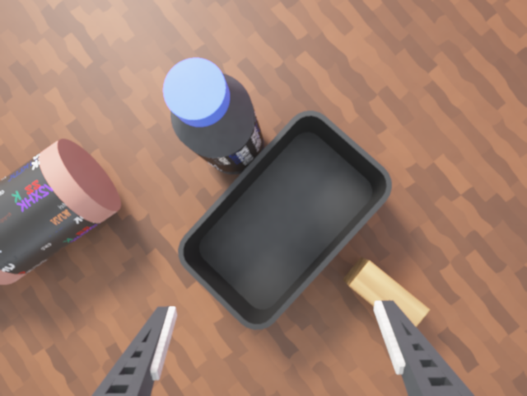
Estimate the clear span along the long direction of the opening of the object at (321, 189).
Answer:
5 inches.
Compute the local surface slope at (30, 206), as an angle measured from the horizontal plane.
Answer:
13°.
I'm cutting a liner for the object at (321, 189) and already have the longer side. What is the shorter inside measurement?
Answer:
3 inches.
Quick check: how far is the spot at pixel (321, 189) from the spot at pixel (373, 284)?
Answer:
3 inches.
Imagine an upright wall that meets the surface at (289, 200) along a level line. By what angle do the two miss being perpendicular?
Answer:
0°.
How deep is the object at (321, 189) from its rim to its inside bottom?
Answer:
2 inches.
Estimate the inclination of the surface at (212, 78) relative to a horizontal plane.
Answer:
0°.
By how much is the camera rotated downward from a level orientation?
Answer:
84°.
